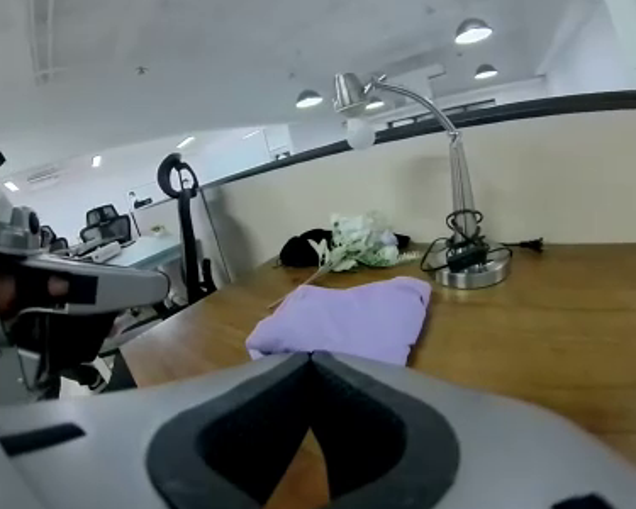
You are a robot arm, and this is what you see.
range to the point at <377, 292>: 15 in
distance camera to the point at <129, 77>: 106 in
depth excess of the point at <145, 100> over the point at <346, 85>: 111 in
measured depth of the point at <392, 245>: 20 in
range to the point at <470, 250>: 15 in
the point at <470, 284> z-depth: 15 in
